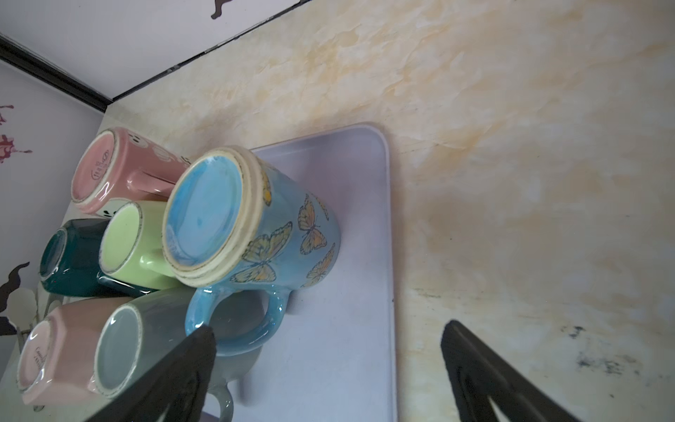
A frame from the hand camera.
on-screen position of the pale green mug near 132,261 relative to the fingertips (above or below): above
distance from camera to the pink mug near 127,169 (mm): 220
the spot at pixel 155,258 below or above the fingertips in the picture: above
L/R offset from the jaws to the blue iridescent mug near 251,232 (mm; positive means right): -43
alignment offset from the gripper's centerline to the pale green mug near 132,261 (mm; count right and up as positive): [-156, -34]
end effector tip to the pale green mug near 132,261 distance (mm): 180
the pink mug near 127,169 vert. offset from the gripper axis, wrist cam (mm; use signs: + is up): 16
